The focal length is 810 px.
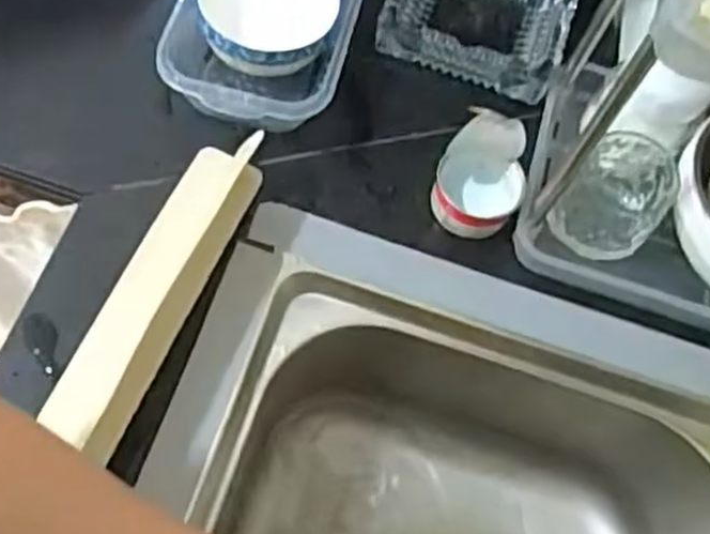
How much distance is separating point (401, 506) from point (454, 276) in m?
0.241

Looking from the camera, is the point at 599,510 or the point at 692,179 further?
the point at 599,510

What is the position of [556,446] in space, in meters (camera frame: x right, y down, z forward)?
(0.162, 0.145, 0.689)

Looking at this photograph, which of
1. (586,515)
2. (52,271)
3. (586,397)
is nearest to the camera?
(52,271)

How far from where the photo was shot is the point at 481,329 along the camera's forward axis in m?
0.599

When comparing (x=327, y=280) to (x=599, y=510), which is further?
(x=599, y=510)

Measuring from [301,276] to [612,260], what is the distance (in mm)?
228

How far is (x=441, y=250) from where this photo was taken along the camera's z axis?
624mm

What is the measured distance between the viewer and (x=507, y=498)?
71.8cm

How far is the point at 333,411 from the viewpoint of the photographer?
723 millimetres

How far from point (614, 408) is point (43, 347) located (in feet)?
1.374

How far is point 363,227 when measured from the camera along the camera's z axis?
620 millimetres

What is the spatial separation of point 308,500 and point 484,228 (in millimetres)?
285

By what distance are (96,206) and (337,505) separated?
32.6cm

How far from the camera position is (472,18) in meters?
0.700

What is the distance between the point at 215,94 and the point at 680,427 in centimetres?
40.4

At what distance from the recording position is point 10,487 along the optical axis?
0.352 m

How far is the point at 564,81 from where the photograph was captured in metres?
0.654

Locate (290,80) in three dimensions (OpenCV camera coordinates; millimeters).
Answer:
(-53, -153, 659)

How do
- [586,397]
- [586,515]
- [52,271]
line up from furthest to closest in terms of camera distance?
[586,515] → [586,397] → [52,271]

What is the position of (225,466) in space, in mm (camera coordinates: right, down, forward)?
(-87, 132, 547)

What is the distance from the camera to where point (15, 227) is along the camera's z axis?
75.8 centimetres

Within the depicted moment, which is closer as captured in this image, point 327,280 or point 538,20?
point 327,280
